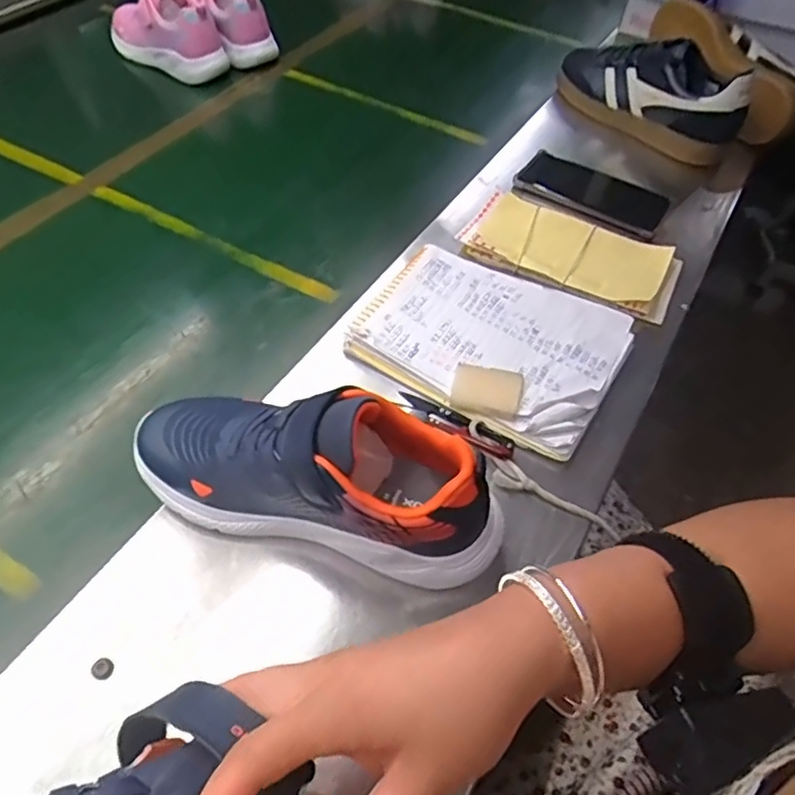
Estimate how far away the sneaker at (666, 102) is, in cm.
76.6
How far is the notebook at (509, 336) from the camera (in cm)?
53.8
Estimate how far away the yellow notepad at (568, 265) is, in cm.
61.2
